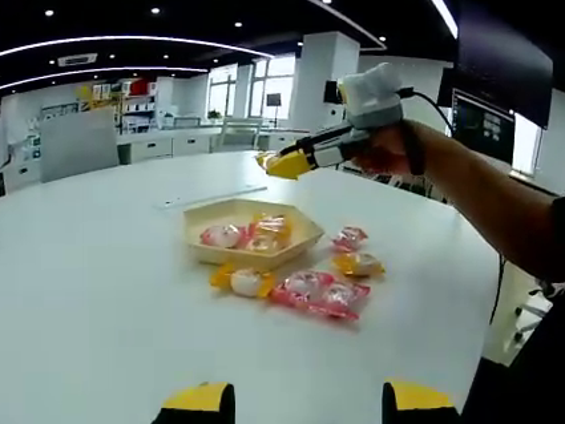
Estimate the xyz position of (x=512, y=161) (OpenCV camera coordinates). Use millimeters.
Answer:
(934, -249, 859)

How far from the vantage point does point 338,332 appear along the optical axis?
242 millimetres

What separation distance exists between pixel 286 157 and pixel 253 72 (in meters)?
6.535

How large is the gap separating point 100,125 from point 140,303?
54.91 inches

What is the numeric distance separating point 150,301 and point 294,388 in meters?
0.176

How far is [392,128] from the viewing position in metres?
0.312

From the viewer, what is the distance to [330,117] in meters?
4.229

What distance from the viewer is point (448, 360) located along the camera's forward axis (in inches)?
7.92

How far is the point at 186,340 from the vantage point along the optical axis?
0.714 ft

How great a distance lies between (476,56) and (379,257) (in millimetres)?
813

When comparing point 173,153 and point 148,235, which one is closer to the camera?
point 148,235

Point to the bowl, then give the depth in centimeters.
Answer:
(254, 233), 37.6 centimeters

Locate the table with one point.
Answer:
[47,323]

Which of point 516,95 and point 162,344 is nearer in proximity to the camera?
point 162,344

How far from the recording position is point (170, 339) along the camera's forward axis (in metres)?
0.216

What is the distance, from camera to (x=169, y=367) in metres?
0.187

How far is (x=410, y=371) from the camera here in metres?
0.194

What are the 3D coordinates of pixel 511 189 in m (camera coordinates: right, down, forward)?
(0.284, -0.040, 0.266)
